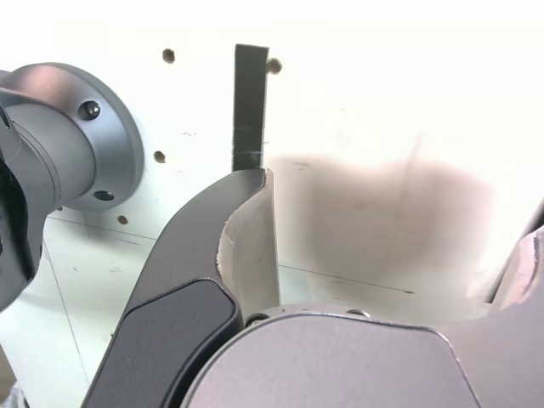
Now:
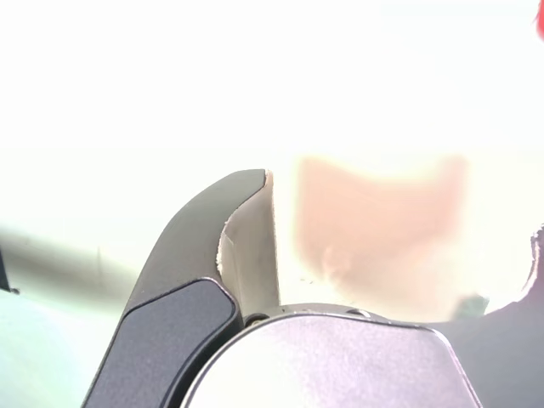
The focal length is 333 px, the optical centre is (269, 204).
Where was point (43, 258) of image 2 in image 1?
[324, 188]
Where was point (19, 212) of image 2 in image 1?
[310, 115]
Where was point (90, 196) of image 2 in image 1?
[435, 53]
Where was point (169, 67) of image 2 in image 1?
out of view
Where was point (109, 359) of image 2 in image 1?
on the gripper
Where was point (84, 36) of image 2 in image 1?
out of view
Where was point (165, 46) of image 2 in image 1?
out of view
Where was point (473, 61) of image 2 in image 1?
out of view
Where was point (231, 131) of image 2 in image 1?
out of view
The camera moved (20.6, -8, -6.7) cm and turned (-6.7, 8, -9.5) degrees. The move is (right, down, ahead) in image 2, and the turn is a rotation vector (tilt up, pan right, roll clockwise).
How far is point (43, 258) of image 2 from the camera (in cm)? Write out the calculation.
Match in image 1: (324, 188)
Lens distortion: small
Without the rotation = (324, 188) rotated by (6.7, -8, 9.5) degrees = (283, 155)
Parallax in x = 283 − 43 = 240 px
Pixels from centre = 283 − 269 = 14 px
Depth = (focal length × move right − pixels from centre × move ahead) / parallax = (333 × 20.6 − 14 × (-6.7)) / 240 = (6859.8 − (-93.8)) / 240 = 6953.6 / 240 = 29.0 cm
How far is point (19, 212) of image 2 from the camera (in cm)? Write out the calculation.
Match in image 1: (310, 115)
Lens distortion: small
Without the rotation = (310, 115) rotated by (6.7, -8, 9.5) degrees = (282, 78)
Parallax in x = 282 − 19 = 263 px
Pixels from centre = 282 − 269 = 13 px
Depth = (focal length × move right − pixels from centre × move ahead) / parallax = (333 × 20.6 − 13 × (-6.7)) / 263 = (6859.8 − (-87.1)) / 263 = 6946.9 / 263 = 26.4 cm
